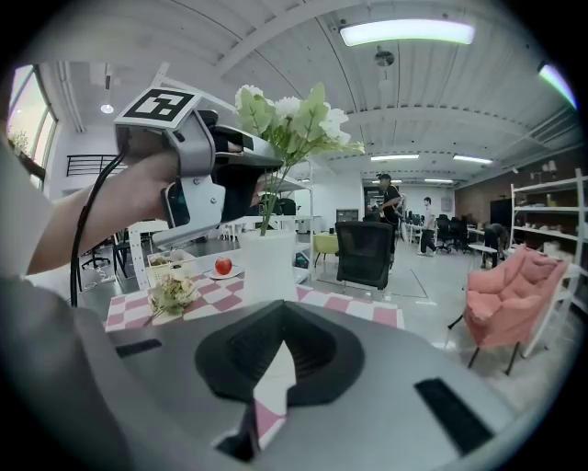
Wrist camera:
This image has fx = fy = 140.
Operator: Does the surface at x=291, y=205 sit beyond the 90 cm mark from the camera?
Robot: Yes
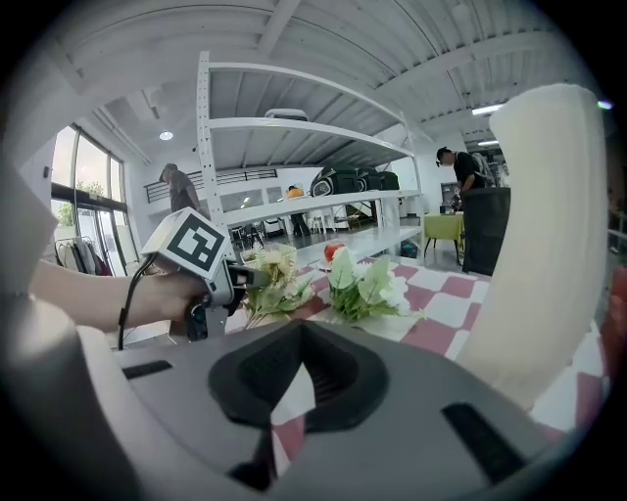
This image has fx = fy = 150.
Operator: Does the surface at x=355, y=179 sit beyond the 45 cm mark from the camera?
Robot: Yes
